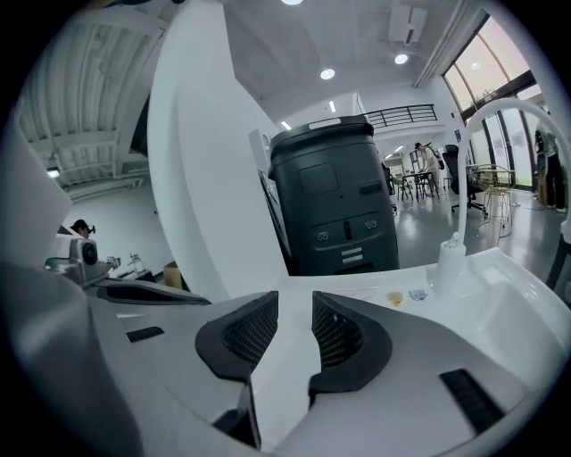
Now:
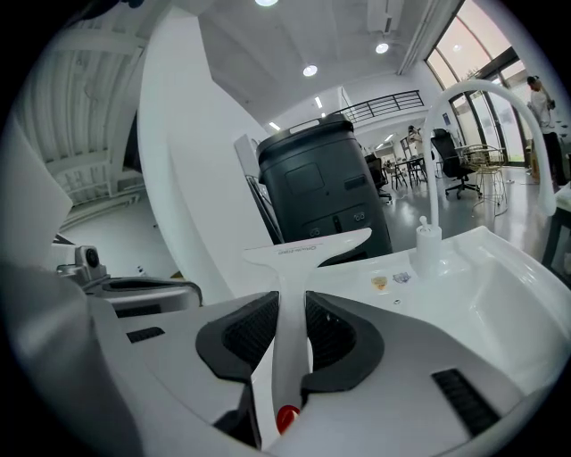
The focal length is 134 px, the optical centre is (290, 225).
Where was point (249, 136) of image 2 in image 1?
[261, 131]
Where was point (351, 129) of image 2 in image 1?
[370, 134]
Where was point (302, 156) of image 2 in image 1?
[318, 154]
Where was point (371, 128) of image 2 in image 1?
[383, 138]
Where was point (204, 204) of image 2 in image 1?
[209, 192]
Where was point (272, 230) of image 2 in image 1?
[276, 229]
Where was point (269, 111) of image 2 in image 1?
[282, 110]
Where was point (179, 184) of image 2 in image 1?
[183, 164]
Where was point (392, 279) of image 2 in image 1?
[407, 296]
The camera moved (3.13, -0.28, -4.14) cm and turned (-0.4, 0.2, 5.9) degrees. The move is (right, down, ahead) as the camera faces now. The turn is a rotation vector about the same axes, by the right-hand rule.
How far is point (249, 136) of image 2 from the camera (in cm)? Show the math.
In image 1: (261, 131)
Lens distortion: too large to triangulate
Estimated depth: about 174.6 cm
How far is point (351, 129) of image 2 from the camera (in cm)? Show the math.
In image 1: (370, 134)
Lens distortion: too large to triangulate
Estimated depth: about 53.7 cm
